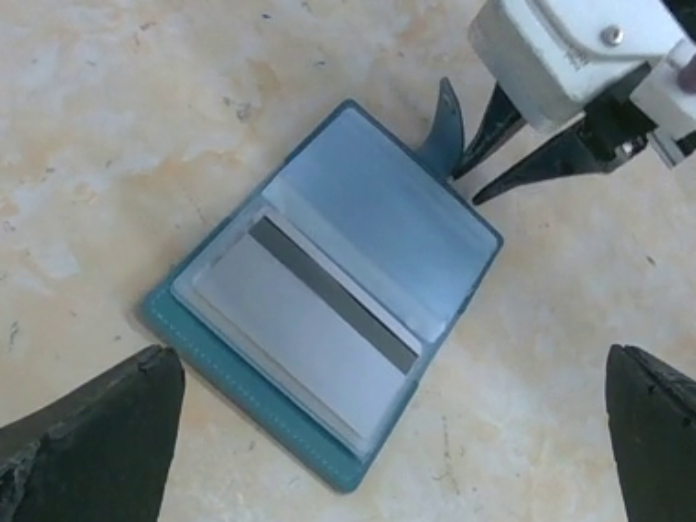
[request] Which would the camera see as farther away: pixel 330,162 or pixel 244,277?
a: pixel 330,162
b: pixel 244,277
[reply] a
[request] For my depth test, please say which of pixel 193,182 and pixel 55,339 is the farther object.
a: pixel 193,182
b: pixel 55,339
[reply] a
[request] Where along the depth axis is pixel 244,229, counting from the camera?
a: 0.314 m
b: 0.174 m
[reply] a
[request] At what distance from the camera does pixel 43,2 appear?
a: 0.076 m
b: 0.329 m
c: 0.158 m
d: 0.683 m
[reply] b
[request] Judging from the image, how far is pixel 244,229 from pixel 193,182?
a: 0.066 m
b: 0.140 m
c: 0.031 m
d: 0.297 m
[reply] c
